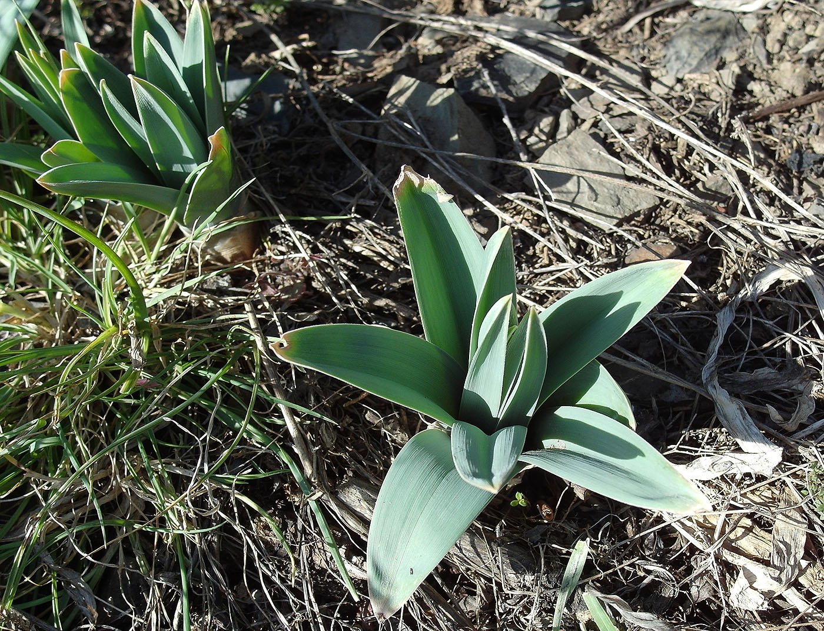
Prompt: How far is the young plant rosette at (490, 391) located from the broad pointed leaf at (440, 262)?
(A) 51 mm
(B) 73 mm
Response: (B) 73 mm

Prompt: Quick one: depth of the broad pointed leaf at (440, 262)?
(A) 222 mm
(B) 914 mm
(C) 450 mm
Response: (C) 450 mm

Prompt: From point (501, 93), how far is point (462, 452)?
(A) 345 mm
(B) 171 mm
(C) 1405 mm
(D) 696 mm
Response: (A) 345 mm

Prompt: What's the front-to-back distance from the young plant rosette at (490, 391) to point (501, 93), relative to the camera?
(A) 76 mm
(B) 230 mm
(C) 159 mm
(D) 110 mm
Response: (B) 230 mm

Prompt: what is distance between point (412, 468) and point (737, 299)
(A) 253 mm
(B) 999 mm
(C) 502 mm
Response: (A) 253 mm

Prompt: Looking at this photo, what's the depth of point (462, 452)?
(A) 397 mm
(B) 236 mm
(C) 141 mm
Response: (A) 397 mm

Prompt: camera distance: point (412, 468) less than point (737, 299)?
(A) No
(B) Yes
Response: (B) Yes

